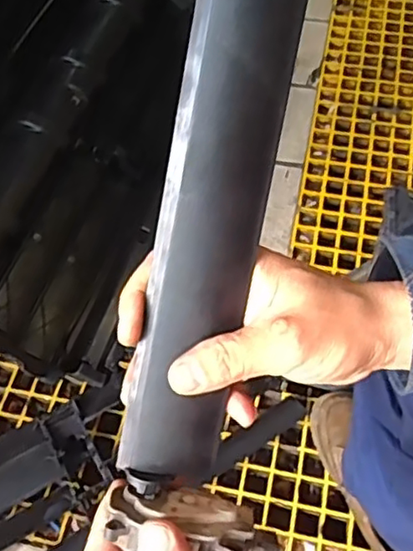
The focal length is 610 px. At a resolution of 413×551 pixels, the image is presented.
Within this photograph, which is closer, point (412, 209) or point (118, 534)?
point (118, 534)

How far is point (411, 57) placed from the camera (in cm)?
128.4

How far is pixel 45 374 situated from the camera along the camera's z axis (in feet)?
2.78

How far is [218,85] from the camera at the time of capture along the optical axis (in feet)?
0.98

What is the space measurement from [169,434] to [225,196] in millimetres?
132

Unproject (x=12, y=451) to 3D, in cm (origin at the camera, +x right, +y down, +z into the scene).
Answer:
(-27.0, 24.4, 86.8)

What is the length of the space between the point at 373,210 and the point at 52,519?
723mm

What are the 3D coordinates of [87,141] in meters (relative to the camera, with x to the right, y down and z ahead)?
(-0.209, -0.235, 1.065)

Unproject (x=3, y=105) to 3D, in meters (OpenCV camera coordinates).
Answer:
(-0.338, -0.283, 1.008)

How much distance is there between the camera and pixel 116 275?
100.2cm

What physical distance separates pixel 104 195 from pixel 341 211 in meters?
0.42

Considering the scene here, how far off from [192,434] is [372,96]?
106.1cm

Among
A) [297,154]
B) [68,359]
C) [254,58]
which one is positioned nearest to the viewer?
[254,58]

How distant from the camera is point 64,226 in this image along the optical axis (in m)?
1.00

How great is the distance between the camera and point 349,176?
1140 mm

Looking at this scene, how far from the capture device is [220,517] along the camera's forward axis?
1.115ft

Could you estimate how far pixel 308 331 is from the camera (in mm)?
312

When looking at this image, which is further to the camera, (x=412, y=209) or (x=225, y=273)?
(x=412, y=209)

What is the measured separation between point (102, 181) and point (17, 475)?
47.9 cm

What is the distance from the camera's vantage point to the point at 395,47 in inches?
51.27

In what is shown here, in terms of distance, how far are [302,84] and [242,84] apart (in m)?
1.03

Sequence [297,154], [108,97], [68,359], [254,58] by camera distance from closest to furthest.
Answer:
[254,58] → [68,359] → [108,97] → [297,154]
